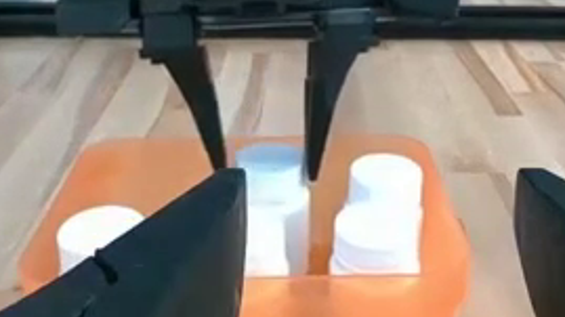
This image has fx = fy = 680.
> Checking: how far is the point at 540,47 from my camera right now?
73.3 cm
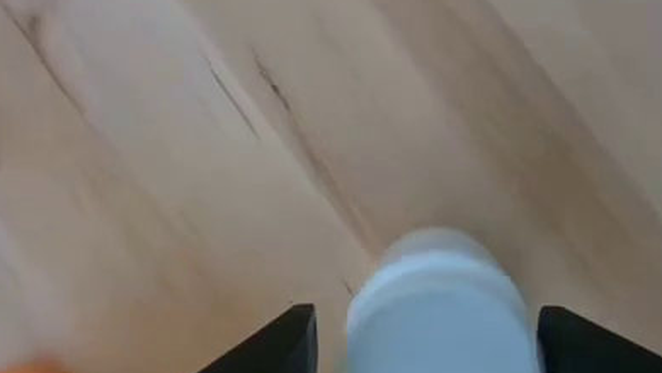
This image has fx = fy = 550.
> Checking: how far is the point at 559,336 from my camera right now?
9.1 cm
